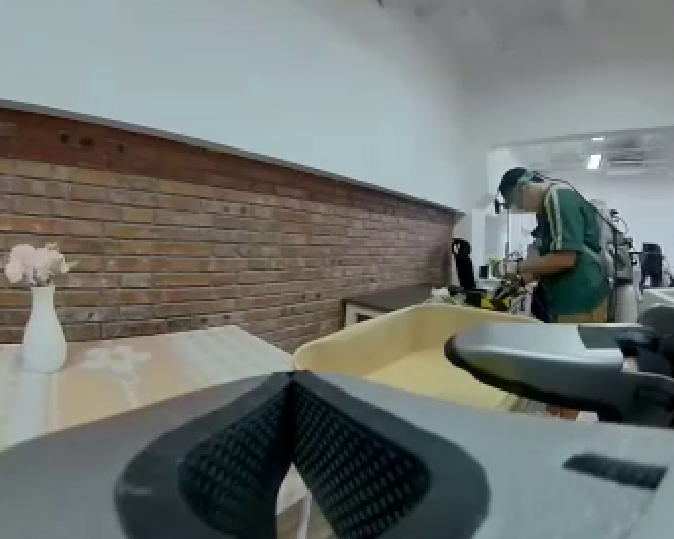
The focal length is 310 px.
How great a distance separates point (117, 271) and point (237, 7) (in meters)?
1.196

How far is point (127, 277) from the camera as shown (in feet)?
3.086

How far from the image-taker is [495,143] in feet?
9.785

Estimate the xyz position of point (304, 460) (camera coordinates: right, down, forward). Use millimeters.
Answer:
(-10, 69, 104)

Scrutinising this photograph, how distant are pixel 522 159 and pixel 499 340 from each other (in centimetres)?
464.1

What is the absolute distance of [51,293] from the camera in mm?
528

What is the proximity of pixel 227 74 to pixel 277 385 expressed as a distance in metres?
1.255

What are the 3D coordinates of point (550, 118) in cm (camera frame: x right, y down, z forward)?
(221.0, -141.7, 263.7)

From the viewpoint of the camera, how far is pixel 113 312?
915 millimetres

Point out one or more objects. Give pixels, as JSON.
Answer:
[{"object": "container", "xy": [414, 352]}]

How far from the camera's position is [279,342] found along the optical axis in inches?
60.44

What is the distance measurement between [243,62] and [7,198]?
1.014 meters

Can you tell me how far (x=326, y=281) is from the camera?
5.769 ft

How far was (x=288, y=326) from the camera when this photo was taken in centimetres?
156.8

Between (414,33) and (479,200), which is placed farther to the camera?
(479,200)

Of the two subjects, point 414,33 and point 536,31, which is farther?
point 536,31

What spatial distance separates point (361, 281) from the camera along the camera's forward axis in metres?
2.011

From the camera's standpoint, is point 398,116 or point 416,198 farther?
point 416,198
